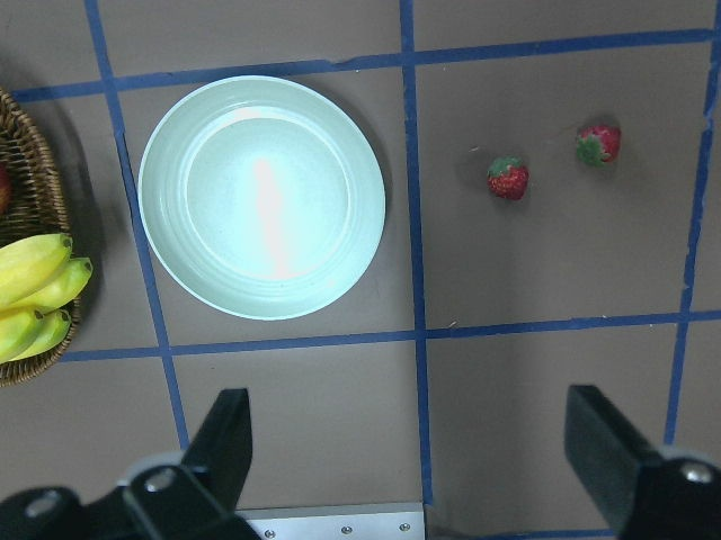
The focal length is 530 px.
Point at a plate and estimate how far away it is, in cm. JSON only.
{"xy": [261, 196], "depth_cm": 43.9}
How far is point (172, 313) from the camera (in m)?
0.480
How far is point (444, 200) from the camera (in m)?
0.444
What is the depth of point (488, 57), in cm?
40.8
